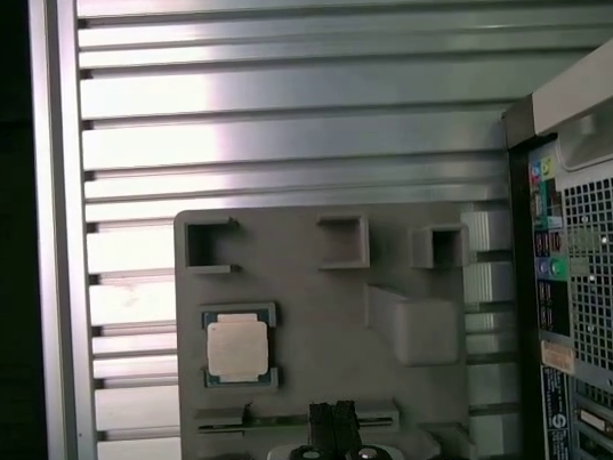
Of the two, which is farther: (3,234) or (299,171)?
(3,234)

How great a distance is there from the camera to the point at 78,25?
354 mm

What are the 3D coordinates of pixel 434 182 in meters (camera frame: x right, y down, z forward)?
(0.100, -0.037, 0.354)

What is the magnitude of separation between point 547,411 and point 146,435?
0.301 metres

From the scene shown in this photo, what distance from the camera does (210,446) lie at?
0.329m

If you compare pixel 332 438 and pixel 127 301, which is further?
pixel 127 301

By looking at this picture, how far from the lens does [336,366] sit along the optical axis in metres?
0.337

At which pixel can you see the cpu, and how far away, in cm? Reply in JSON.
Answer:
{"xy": [236, 346], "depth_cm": 32.1}

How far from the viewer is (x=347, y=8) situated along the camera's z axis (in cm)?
35.9

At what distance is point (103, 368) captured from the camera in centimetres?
33.9

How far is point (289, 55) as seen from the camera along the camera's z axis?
1.168 feet

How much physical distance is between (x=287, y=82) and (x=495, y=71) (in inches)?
6.49

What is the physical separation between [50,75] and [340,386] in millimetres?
326

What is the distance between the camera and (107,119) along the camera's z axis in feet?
1.152

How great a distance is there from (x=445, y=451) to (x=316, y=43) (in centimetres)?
31.9

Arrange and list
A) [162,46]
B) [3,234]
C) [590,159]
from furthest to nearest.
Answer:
[3,234]
[162,46]
[590,159]

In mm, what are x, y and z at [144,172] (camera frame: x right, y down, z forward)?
(-125, -44, 350)

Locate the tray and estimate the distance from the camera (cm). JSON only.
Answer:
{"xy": [317, 308], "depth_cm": 33.9}

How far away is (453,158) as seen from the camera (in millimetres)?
356
